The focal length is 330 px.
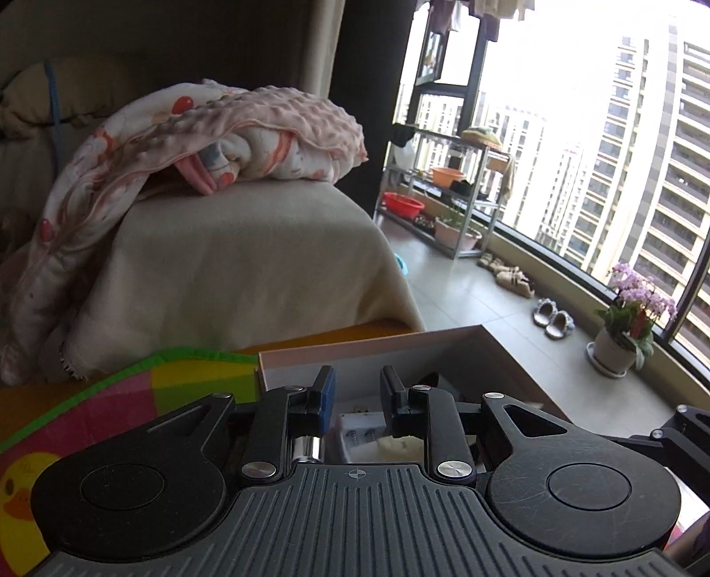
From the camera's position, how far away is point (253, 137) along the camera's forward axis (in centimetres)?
26.5

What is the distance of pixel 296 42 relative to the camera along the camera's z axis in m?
0.474

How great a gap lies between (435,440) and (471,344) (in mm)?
225

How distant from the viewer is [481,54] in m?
1.928

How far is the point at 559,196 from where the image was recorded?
190.2 cm

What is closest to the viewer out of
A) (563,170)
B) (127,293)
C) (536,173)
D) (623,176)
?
(127,293)

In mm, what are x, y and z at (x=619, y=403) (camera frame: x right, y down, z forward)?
(1209, 507, 1098)

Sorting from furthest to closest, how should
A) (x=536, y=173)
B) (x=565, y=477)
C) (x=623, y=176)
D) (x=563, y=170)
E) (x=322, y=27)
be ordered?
(x=536, y=173), (x=563, y=170), (x=623, y=176), (x=322, y=27), (x=565, y=477)

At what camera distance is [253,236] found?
0.264 metres

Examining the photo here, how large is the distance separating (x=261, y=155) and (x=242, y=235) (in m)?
0.083

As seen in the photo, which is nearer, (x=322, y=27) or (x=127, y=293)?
(x=127, y=293)

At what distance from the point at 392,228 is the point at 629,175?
1.743 m

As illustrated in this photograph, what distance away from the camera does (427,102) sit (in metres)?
2.602

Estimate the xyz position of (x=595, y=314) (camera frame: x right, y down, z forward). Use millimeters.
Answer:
(1348, 126, 1513)

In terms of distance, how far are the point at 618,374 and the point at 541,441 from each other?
1710 mm

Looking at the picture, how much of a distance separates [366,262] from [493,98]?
2491 mm

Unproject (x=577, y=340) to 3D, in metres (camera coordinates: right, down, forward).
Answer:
(1.194, 0.257, 1.492)

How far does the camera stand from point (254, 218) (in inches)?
10.45

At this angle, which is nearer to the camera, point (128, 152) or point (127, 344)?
point (127, 344)

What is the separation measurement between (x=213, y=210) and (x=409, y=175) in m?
2.349

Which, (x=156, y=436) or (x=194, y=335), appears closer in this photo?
(x=156, y=436)

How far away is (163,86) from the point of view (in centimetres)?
61.4

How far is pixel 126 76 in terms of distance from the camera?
1.736 feet
